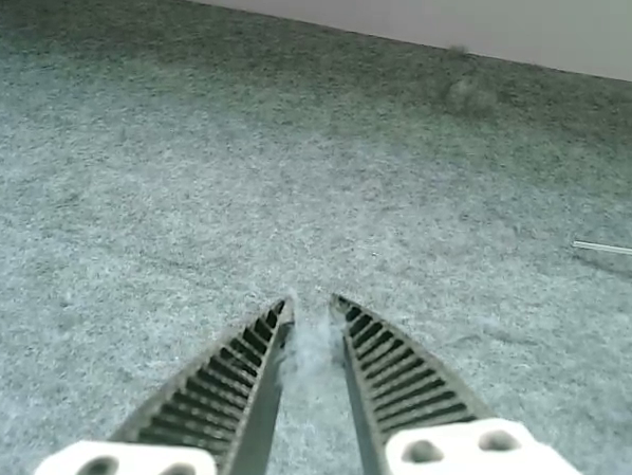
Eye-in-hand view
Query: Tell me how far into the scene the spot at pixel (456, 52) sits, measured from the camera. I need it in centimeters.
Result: roughly 41.7 cm
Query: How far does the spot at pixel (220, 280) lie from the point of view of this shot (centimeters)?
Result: roughly 24.2 cm
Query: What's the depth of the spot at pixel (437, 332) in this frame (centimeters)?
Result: roughly 22.6 cm
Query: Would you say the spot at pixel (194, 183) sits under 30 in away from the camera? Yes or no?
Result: yes
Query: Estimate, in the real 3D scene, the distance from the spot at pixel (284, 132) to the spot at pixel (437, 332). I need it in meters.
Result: roughly 0.175 m
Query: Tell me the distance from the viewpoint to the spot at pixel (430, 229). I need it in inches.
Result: roughly 10.7 in
